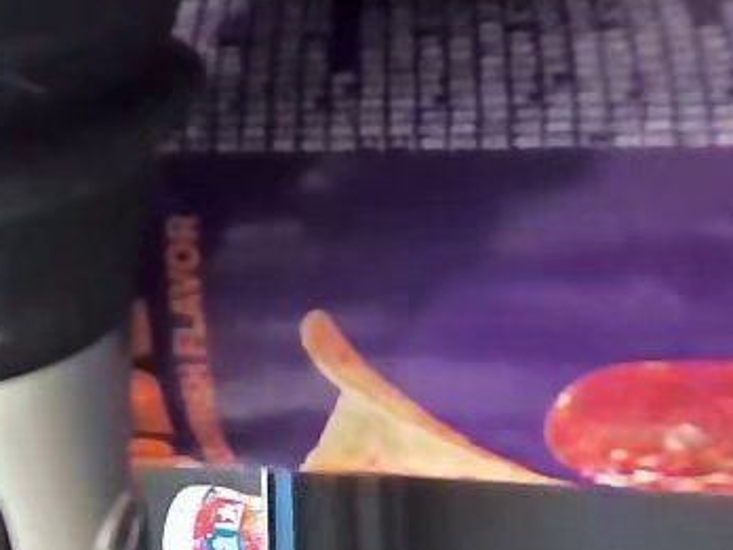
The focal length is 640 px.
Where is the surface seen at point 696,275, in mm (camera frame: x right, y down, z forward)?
(34, 0, 75)

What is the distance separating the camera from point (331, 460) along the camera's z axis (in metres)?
0.09

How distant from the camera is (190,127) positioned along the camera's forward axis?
0.07 meters

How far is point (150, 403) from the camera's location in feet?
0.27

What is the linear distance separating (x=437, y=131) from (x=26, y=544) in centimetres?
6.7

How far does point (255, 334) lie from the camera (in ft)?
0.25

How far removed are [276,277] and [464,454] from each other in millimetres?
35

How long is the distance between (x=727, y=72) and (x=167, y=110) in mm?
59

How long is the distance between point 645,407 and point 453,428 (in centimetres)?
2.2

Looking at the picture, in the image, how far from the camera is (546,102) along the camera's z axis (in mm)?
72

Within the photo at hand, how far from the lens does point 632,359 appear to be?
0.261 feet

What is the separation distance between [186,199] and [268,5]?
0.087 ft

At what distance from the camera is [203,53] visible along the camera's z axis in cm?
7.1

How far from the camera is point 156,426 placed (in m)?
0.09

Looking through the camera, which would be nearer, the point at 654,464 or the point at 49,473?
the point at 49,473

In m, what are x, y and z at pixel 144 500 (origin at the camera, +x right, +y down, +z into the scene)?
(-0.030, 0.030, 0.086)

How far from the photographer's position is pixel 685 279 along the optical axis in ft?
0.25

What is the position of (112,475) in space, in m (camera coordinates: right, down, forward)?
(-0.030, 0.024, 0.075)
